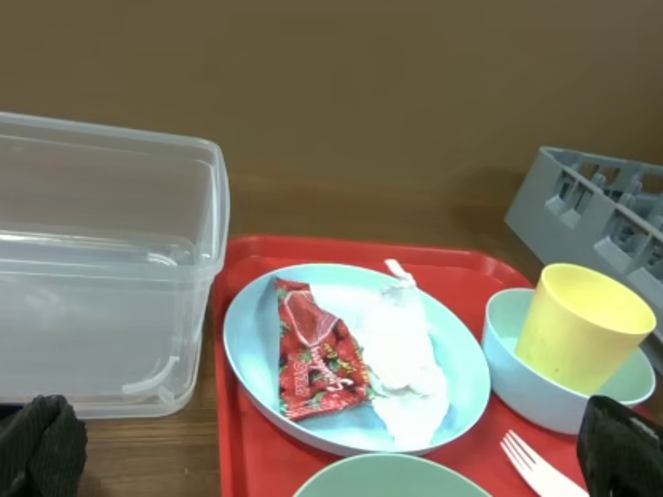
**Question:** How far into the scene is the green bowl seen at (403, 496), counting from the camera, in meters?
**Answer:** 0.255 meters

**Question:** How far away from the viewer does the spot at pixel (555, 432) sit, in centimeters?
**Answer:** 35.1 centimeters

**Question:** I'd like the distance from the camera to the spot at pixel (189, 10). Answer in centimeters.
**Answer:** 50.5 centimeters

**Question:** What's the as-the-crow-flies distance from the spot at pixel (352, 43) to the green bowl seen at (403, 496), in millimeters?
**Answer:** 455 millimeters

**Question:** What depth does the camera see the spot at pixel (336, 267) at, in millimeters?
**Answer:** 436 millimeters

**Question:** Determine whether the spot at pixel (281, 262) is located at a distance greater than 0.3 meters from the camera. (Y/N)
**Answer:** Y

